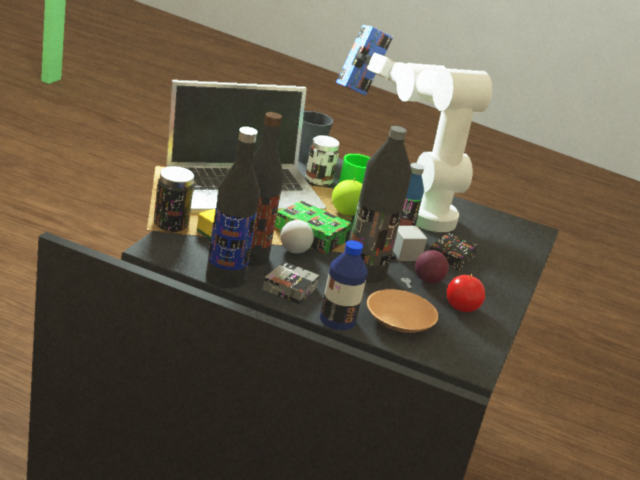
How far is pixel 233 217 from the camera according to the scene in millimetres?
1709

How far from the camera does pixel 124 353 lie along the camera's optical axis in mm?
1576

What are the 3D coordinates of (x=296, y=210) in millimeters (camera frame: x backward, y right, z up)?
(-2016, -49, 62)

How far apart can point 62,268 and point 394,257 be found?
2.366 ft

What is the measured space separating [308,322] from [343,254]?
14.5 centimetres

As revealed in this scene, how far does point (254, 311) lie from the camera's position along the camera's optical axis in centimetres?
146.6

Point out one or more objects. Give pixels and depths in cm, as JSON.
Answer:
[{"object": "ball", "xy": [296, 236], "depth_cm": 190.1}, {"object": "box", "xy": [356, 66], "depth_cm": 247.9}]

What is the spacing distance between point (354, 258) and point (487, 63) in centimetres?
323.1

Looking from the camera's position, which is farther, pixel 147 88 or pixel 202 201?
pixel 147 88

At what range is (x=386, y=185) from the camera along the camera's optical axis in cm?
179.3

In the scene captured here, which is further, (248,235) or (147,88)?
(147,88)

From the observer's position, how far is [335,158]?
2.23m

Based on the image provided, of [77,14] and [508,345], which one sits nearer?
[508,345]

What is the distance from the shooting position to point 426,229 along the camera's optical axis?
214.3 centimetres

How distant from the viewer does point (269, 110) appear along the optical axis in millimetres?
2218

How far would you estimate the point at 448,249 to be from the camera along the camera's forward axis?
2.02 m

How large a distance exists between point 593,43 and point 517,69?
1.259 feet

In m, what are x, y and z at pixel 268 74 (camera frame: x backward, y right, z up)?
(-4.894, -0.263, 0.846)
